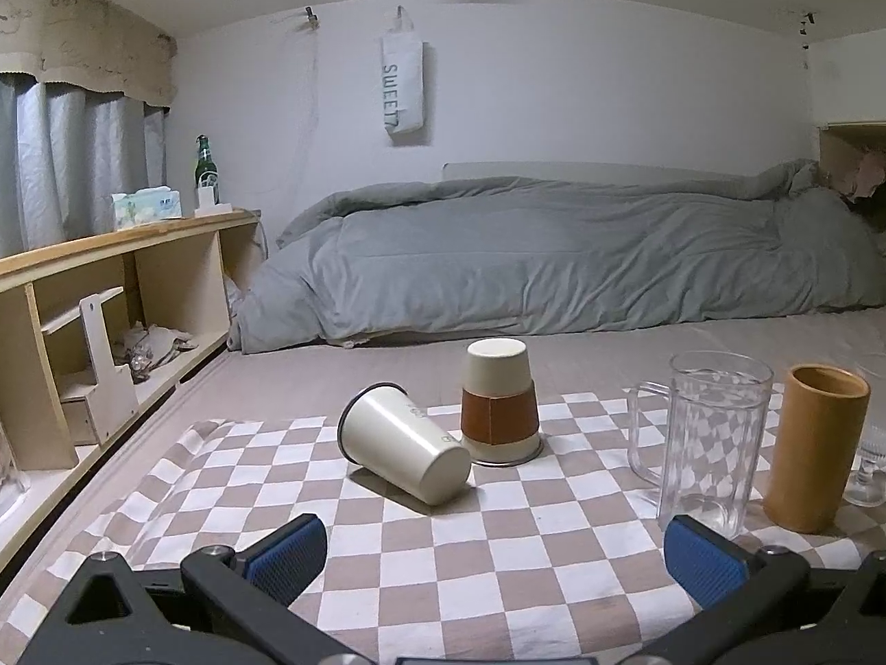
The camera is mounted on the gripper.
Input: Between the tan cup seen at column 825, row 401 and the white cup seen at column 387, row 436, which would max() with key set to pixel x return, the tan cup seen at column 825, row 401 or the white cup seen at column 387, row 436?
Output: the tan cup
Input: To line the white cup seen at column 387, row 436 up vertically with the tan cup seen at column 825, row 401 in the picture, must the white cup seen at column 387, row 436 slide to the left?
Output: no
